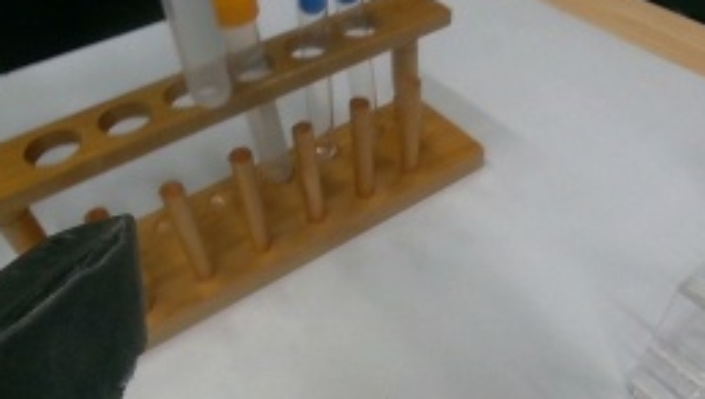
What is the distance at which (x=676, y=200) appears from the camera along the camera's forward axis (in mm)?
310

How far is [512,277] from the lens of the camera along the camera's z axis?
283 millimetres

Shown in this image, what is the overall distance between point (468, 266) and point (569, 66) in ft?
0.64

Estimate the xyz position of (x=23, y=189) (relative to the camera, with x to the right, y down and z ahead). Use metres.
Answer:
(-0.123, -0.004, 0.225)

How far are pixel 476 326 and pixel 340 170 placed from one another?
11.2cm

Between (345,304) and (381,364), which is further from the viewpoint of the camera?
(345,304)

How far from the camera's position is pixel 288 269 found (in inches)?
11.49

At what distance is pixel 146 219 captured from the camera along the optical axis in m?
0.31

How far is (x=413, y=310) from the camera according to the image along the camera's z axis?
0.27 meters

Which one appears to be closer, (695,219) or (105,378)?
(105,378)

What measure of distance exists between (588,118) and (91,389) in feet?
1.15

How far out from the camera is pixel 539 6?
46.8 cm

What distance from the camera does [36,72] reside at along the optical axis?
447 mm

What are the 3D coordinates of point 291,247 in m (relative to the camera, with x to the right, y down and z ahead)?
(-0.029, 0.023, 0.289)

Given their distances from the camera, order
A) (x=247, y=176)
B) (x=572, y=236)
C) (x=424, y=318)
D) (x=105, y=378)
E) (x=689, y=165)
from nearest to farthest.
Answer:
(x=105, y=378), (x=247, y=176), (x=424, y=318), (x=572, y=236), (x=689, y=165)

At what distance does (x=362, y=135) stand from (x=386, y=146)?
58 millimetres

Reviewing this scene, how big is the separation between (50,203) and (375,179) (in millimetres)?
188

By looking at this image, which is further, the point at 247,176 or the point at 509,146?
the point at 509,146

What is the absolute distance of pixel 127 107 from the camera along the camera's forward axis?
0.26 meters

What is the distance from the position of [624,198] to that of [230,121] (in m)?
0.24

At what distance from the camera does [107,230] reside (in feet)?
0.26

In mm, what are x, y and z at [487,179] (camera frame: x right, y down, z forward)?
(76, -11, 332)

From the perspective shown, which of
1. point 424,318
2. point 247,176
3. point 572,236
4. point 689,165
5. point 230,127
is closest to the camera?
point 247,176
